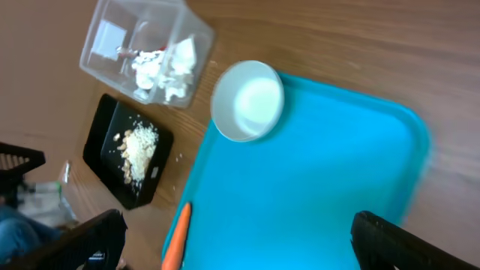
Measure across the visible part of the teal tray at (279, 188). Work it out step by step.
Actual size ≈ 31.2 cm
Edges: (195, 161), (402, 216)
Apparent size = √((402 - 195)² + (216 - 161)²) = 214 px
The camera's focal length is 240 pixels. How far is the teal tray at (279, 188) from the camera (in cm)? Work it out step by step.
Distance = focal length × actual size / apparent size = 240 × 31.2 / 214 = 35.0 cm
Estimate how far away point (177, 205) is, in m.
0.47
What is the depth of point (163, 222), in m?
0.49
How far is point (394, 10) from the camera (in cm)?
30.3
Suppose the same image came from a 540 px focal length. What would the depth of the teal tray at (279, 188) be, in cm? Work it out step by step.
Distance = focal length × actual size / apparent size = 540 × 31.2 / 214 = 78.7 cm
